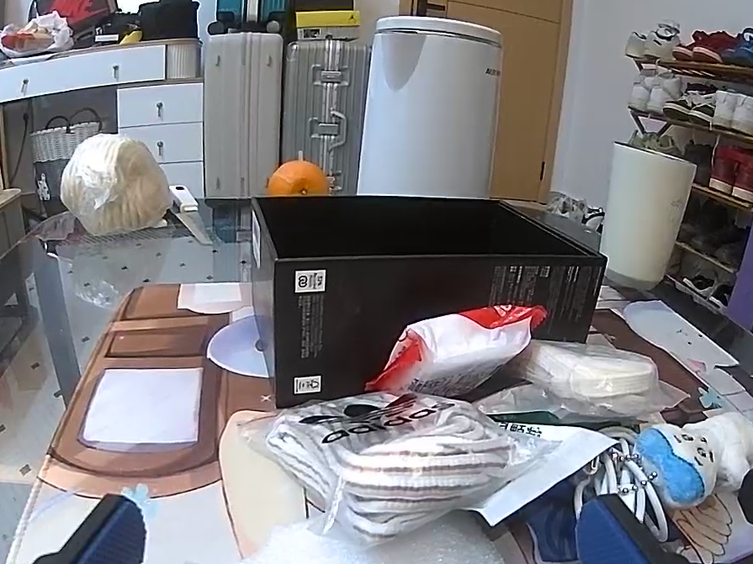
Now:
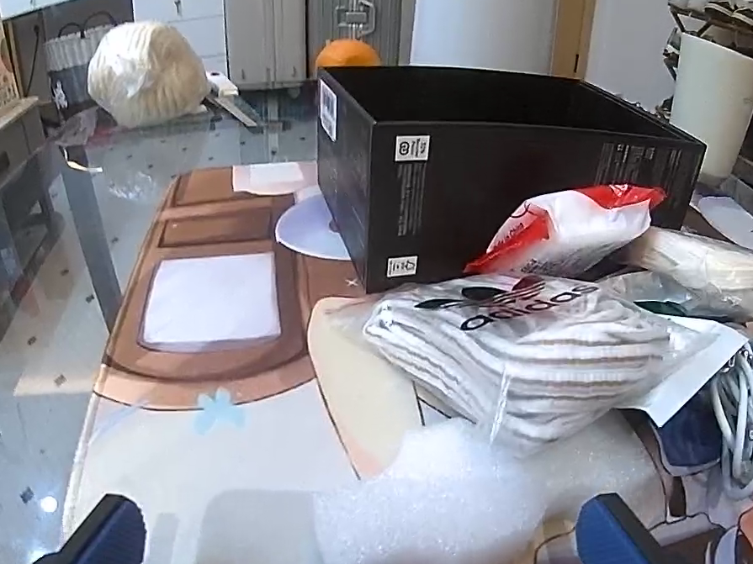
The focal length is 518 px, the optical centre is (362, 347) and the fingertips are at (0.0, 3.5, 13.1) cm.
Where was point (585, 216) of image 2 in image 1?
[465, 337]
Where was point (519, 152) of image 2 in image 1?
[413, 280]
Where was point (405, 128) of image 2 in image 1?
[303, 263]
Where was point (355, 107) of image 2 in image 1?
[269, 241]
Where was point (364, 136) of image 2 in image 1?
[271, 270]
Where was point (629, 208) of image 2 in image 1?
[511, 326]
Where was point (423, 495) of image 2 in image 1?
out of view
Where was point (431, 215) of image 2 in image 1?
[331, 339]
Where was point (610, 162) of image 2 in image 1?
[503, 283]
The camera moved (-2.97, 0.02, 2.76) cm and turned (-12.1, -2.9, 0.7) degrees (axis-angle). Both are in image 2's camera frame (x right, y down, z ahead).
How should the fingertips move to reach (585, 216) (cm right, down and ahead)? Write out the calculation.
Match in image 1: (465, 337)
Lens distortion: too large to triangulate
Depth by eye ~ 17.2 cm
Right of the camera ~ 8.1 cm
Down from the camera ~ -4.8 cm
From the fingertips = (right, down, depth) - fingertips = (8.1, -4.8, 17.2) - (0.0, 3.5, 13.1) = (8.1, -8.3, 4.1) cm
Between the fingers? no
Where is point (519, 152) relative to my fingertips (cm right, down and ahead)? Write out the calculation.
Match in image 1: (413, 280)
Lens distortion: too large to triangulate
Depth by eye ~ 18.9 cm
Right of the camera ~ 6.2 cm
Down from the camera ~ -7.8 cm
From the fingertips = (right, down, depth) - fingertips = (6.2, -7.8, 18.9) - (0.0, 3.5, 13.1) = (6.2, -11.3, 5.8) cm
Between the fingers? no
